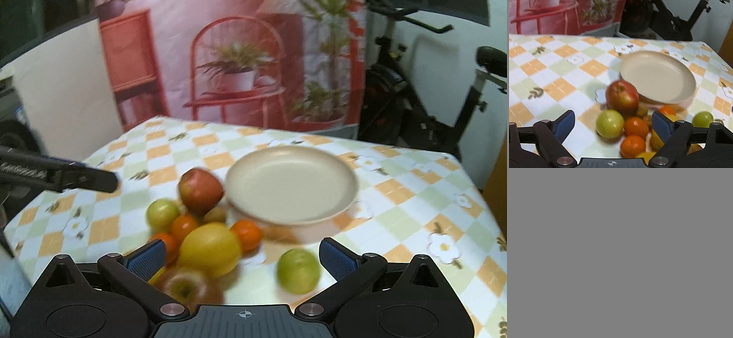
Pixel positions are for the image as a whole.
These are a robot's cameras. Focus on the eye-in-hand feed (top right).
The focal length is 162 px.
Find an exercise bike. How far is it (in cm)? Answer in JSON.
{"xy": [661, 3], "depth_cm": 120.4}
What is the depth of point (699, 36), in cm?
136.3
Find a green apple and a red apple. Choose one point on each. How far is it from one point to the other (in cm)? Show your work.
Green apple: pixel (610, 123), depth: about 24.4 cm
Red apple: pixel (621, 98), depth: about 26.9 cm
Difference in the image plane: about 4.2 cm
Depth difference = 26.9 - 24.4 = 2.5 cm
Total distance = sqrt(difference in the image plane^2 + depth difference^2) = sqrt(4.2^2 + 2.5^2) = 4.9 cm
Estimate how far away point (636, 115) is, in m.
0.29
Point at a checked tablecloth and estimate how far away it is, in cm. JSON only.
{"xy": [529, 76], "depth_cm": 34.9}
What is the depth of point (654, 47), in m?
0.53
